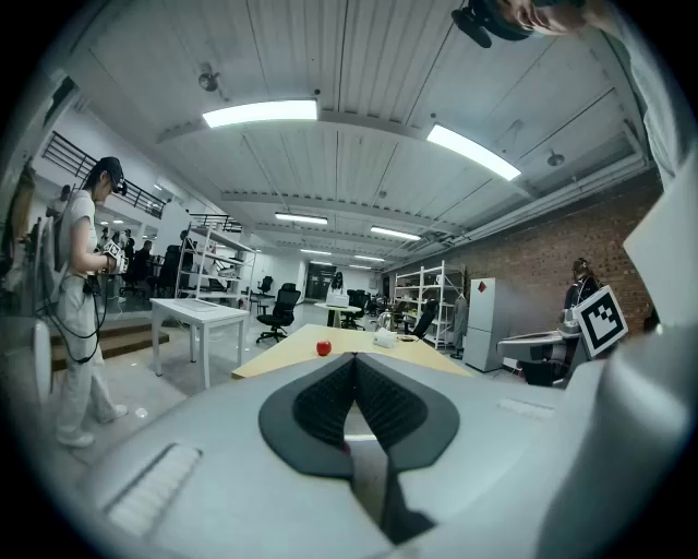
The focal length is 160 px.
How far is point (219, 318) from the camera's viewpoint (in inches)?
41.43

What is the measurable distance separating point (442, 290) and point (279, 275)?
5127mm

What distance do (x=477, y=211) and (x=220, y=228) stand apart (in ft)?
16.799

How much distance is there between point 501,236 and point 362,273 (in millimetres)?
4621

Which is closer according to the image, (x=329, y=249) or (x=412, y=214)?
(x=412, y=214)

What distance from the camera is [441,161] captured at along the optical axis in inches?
70.11

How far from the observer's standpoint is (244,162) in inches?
81.00

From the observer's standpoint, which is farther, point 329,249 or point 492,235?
point 329,249

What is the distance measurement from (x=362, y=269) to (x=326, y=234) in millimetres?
2158

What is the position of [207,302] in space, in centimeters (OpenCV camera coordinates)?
(-142.6, 27.8, 132.9)

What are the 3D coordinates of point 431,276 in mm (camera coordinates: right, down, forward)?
(2340, 47, 4535)

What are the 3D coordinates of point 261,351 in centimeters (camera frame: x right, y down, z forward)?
(-138.2, 116.9, 222.6)

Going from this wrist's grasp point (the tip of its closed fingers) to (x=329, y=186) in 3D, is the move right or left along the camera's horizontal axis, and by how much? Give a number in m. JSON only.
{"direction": "left", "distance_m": 0.383}

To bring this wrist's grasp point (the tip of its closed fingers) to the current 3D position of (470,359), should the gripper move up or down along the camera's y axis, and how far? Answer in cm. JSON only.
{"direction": "down", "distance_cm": 140.1}

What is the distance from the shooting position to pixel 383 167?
6.959 ft

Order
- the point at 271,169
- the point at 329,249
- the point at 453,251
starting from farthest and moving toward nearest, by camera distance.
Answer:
1. the point at 329,249
2. the point at 453,251
3. the point at 271,169

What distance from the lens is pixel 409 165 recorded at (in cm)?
198.8

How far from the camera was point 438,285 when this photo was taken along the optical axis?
3.531 metres

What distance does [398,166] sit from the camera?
204.4 cm

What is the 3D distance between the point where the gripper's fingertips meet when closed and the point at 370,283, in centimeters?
626.1

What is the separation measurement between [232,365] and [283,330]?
1.344 metres

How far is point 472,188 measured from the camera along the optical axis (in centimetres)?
211.9

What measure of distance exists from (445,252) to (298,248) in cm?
474.2

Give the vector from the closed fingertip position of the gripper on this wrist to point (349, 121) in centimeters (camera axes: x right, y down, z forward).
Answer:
(-2.3, -156.3, 116.5)

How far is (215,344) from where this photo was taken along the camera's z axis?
200.0 cm

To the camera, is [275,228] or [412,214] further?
[275,228]

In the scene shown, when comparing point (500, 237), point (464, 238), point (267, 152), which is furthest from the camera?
point (464, 238)
